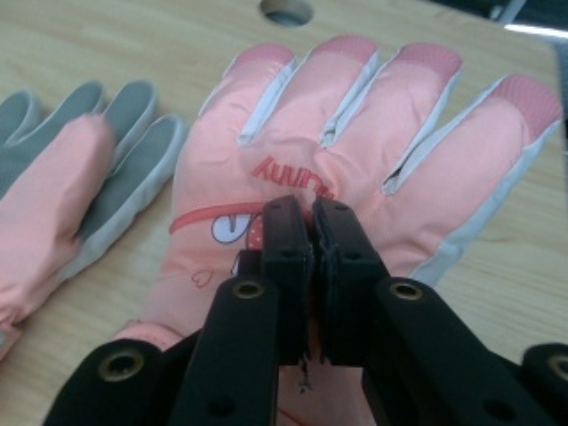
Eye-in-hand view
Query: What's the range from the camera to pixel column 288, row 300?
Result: 0.080 m.
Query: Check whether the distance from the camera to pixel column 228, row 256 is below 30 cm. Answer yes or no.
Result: Yes.
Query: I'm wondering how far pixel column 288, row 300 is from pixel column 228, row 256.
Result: 0.071 m.
